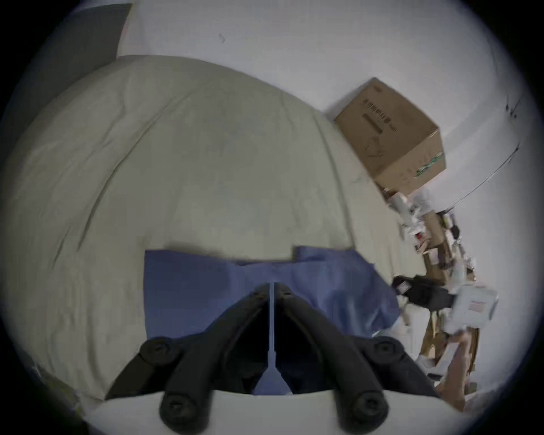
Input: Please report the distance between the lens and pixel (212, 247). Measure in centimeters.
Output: 19.1 centimeters.
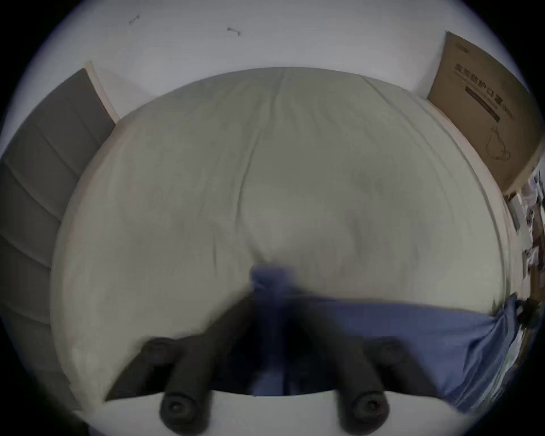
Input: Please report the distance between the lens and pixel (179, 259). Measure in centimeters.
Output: 11.6 centimeters.
